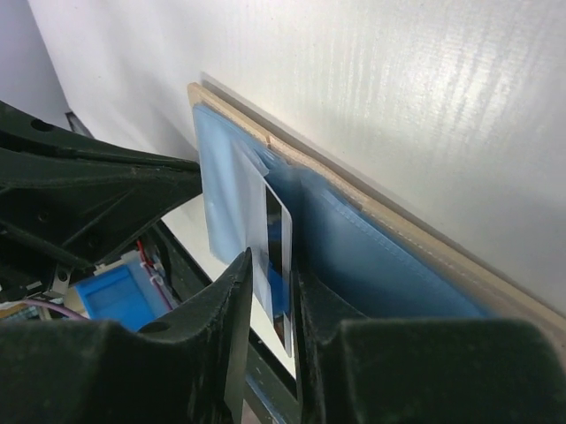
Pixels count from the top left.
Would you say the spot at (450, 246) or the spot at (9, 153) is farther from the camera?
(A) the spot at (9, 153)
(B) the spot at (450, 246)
(A) the spot at (9, 153)

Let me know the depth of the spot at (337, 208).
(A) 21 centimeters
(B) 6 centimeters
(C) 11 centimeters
(C) 11 centimeters

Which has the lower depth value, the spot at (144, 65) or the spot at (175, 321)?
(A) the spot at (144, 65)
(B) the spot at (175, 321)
(B) the spot at (175, 321)

